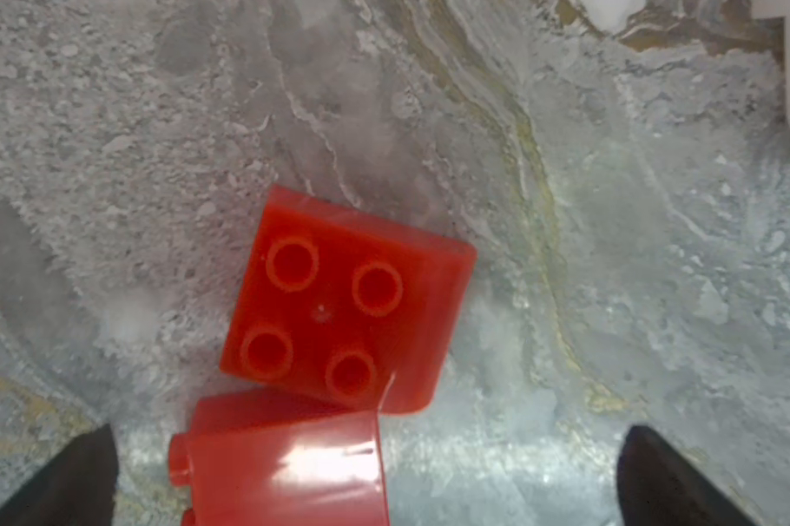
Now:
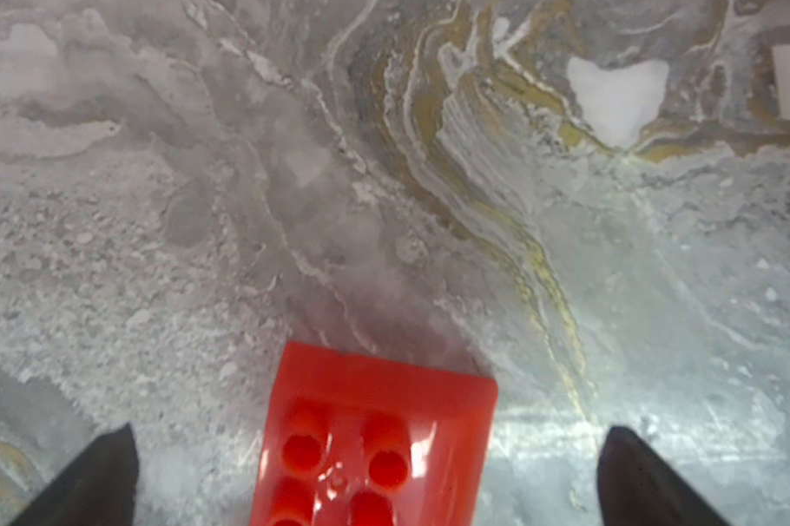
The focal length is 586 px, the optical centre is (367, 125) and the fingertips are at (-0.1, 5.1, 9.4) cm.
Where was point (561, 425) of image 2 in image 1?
[528, 298]
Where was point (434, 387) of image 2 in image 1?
[418, 238]
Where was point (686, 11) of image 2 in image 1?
out of view
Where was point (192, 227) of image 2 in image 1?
[187, 55]
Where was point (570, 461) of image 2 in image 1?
[533, 335]
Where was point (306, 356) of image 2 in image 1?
[293, 197]
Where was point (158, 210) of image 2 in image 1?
[153, 31]
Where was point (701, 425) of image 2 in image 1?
[654, 309]
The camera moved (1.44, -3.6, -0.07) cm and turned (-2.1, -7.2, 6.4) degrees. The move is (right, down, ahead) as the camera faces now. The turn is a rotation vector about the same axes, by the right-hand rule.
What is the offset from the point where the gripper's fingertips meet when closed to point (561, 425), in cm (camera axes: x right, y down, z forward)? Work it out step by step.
Same point in image 1: (528, 298)
Lens distortion: small
Corrected for the turn = (528, 298) rotated by (2.1, 7.2, -6.4) degrees = (626, 258)
Parallax in y = 258 − 425 = -167 px
Pixels from centre = 258 − 125 = 133 px
Depth = (focal length × move down − pixels from centre × move ahead) / parallax = (586 × (-3.6) − 133 × (-0.07)) / (-167) = (-2109.6 − (-9.31)) / (-167) = -2100.29 / (-167) = 12.6 cm
Right of the camera ≈ 4.2 cm
Down from the camera ≈ 6.1 cm
From the fingertips = (right, down, depth) − fingertips = (4.2, 6.1, 12.6) − (-0.1, 5.1, 9.4) = (4.3, 1.0, 3.2) cm
Is that point where the fingertips would close? no
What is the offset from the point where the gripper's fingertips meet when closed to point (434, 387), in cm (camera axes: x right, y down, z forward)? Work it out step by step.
Same point in image 1: (418, 238)
Lens distortion: small
Corrected for the turn = (418, 238) rotated by (2.1, 7.2, -6.4) degrees = (504, 207)
Parallax in y = 207 − 387 = -180 px
Pixels from centre = 207 − 125 = 82 px
Depth = (focal length × move down − pixels from centre × move ahead) / parallax = (586 × (-3.6) − 82 × (-0.07)) / (-180) = (-2109.6 − (-5.74)) / (-180) = -2103.86 / (-180) = 11.7 cm
Right of the camera ≈ 1.3 cm
Down from the camera ≈ 4.9 cm
From the fingertips = (right, down, depth) − fingertips = (1.3, 4.9, 11.7) − (-0.1, 5.1, 9.4) = (1.4, -0.2, 2.3) cm
Is that point where the fingertips would close? no
